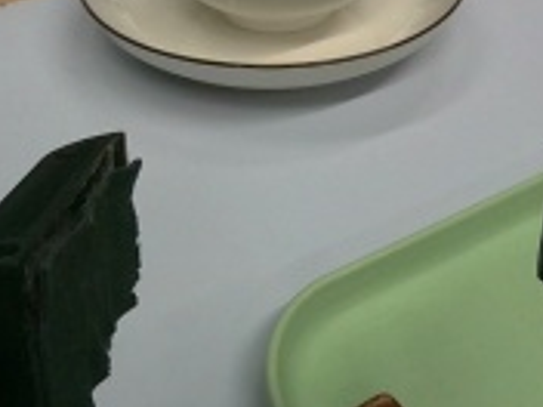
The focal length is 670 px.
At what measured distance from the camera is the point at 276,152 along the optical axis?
258mm

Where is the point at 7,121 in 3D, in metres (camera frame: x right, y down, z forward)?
(-0.108, -0.034, 0.272)

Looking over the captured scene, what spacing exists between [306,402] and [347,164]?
0.100 metres

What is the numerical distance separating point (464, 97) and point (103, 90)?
15.4 cm

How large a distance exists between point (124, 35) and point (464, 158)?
0.142 m

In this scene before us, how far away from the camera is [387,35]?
0.297 m

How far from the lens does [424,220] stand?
9.27 inches

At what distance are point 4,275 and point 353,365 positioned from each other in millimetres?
136

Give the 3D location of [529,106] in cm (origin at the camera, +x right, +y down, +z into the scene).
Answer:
(10.8, -4.1, 27.6)

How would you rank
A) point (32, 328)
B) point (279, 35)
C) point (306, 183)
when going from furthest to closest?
point (279, 35) → point (306, 183) → point (32, 328)

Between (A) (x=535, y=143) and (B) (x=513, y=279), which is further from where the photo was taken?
(A) (x=535, y=143)

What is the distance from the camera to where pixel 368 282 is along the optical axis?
204 millimetres

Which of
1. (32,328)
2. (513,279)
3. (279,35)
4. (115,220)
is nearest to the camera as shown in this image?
(32,328)

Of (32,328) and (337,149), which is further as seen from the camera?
(337,149)

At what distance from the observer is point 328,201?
0.789ft

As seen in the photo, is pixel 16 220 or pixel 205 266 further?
pixel 205 266

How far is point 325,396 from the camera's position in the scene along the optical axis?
0.183 meters

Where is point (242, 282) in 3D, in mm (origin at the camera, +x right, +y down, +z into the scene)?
(-9, 25, 217)

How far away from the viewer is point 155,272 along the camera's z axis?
220 millimetres

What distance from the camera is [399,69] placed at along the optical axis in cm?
29.3

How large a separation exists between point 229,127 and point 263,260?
6.8 cm

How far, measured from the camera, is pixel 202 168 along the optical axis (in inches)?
9.96

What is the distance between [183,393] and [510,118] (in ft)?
0.559
